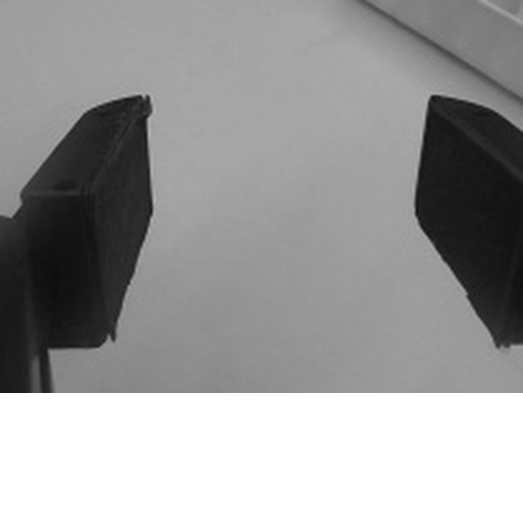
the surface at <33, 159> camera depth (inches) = 10.8
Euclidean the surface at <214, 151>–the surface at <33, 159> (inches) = 3.6
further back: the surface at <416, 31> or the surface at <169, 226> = surface at <416, 31>
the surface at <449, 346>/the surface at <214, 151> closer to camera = surface at <449, 346>
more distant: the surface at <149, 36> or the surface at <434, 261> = surface at <149, 36>
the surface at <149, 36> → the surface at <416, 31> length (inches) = 7.0
